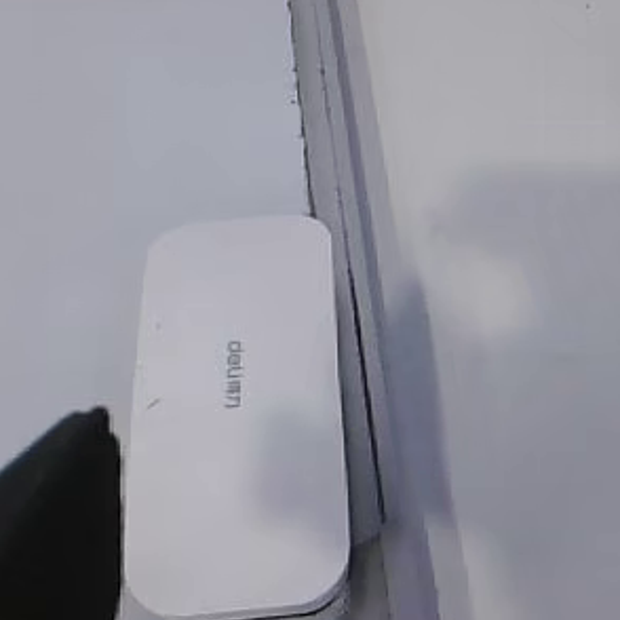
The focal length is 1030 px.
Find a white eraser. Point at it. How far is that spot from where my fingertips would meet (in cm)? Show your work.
Where the fingertips would meet: pixel (378, 471), depth ~ 12.1 cm
White eraser: pixel (235, 414), depth ~ 29.8 cm
Forward = object depth - fingertip depth = 29.8 - 12.1 = 17.7 cm
Right of the fingertips ~ -4.3 cm
Down from the fingertips ~ 2.1 cm
Distance = sqrt(forward**2 + right**2 + down**2) = sqrt(17.7**2 + (-4.3)**2 + 2.1**2) = 18.3 cm
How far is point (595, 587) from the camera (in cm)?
30.0
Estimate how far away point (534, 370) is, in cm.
34.3
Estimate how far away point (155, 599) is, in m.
0.27
